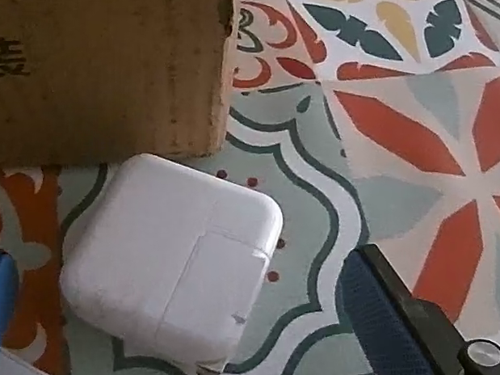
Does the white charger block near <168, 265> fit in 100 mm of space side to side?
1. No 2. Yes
2
